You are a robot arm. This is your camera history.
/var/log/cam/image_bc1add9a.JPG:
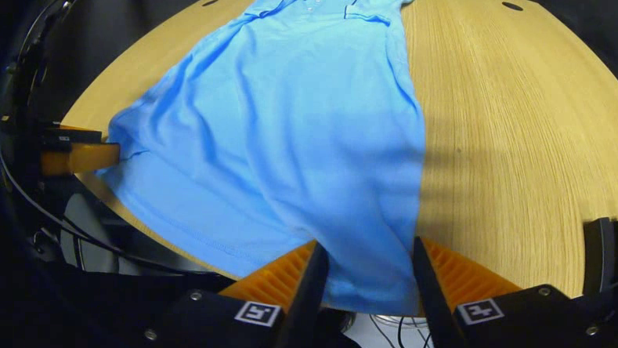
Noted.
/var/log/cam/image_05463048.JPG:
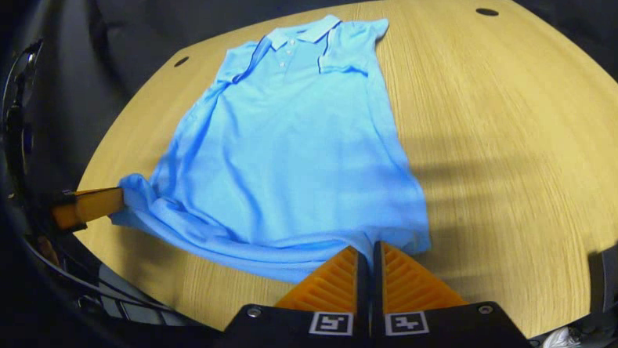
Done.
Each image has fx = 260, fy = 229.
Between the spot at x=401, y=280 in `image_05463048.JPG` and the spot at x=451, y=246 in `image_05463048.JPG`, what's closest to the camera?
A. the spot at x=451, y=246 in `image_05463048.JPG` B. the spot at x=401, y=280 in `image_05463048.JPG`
B
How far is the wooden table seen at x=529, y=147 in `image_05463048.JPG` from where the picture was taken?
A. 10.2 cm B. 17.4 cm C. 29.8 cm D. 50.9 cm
B
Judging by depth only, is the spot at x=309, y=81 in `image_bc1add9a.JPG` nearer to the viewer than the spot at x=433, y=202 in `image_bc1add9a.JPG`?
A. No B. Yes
A
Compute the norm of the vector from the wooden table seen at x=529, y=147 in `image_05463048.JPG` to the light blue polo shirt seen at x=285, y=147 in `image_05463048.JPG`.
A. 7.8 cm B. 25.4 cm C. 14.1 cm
B
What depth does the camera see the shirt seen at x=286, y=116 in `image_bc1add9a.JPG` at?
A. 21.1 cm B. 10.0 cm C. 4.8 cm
A
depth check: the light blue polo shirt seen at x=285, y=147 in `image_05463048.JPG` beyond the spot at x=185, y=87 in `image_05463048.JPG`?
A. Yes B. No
B
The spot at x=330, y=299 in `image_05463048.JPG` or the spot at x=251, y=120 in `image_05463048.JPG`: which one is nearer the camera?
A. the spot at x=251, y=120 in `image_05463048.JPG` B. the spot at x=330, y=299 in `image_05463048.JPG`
B
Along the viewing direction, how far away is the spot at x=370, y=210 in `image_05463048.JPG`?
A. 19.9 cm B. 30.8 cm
A
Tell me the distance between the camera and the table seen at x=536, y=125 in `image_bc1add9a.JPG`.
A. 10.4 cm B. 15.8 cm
B
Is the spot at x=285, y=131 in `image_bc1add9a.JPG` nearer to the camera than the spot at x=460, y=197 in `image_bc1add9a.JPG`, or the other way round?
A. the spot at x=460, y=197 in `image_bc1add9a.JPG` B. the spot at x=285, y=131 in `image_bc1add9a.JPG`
A
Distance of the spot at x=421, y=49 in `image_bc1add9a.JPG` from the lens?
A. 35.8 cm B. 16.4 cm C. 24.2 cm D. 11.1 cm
C
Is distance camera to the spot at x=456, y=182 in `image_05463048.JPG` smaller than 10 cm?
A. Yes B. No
B
